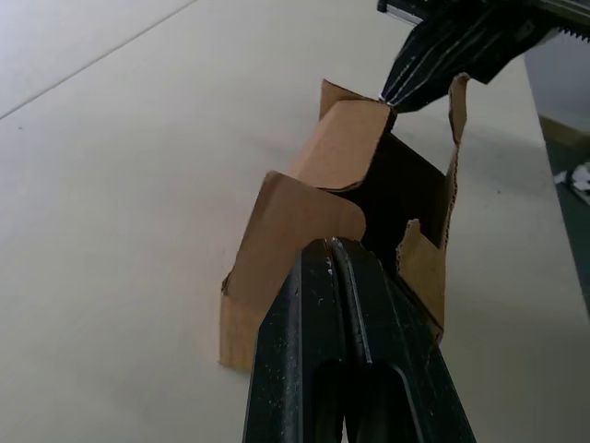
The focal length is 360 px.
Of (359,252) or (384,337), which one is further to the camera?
(359,252)

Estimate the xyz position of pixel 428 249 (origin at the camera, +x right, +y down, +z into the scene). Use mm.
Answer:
(40, 9, 108)

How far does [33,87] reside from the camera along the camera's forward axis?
24.6 cm

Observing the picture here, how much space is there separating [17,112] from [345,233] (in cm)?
24.0

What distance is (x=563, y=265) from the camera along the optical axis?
0.243 metres

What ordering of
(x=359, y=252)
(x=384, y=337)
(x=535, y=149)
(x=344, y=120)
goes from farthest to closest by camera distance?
(x=535, y=149)
(x=344, y=120)
(x=359, y=252)
(x=384, y=337)

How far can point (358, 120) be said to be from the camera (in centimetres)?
13.2

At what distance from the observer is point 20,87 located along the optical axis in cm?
24.3

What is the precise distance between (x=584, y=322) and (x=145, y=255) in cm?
25.4

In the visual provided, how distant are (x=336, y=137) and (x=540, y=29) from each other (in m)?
0.113

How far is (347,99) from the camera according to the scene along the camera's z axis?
0.141 m

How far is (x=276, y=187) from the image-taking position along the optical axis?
10.2cm

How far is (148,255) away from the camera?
0.602 feet

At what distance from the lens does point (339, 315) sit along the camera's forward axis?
6.5 centimetres

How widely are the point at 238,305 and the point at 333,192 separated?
0.047m

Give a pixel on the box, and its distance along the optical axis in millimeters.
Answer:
[277, 222], 104 millimeters

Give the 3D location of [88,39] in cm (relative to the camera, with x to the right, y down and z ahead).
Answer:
(-17.0, -14.9, 29.6)

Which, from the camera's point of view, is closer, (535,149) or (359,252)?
(359,252)
